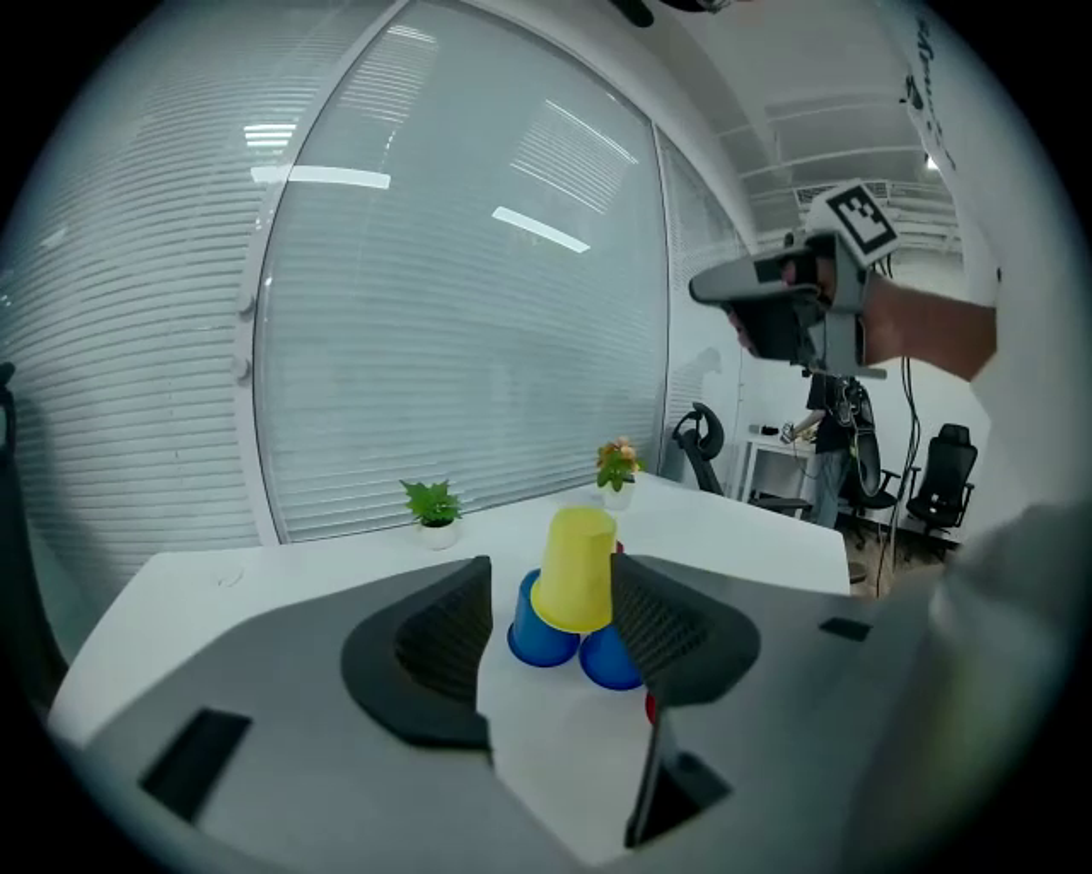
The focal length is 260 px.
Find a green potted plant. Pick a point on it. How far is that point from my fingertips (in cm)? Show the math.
Where the fingertips would meet: at (564, 553), depth: about 11.0 cm
Green potted plant: at (434, 507), depth: about 35.1 cm
Ahead = object depth - fingertip depth = 35.1 - 11.0 = 24.1 cm
Right of the fingertips: about -17.2 cm
Down from the fingertips: about 5.2 cm
Straight-line distance = sqrt(ahead^2 + right^2 + down^2) = sqrt(24.1^2 + (-17.2)^2 + 5.2^2) = 30.1 cm
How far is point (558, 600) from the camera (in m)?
0.17
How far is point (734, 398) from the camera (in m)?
1.36
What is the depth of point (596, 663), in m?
0.18
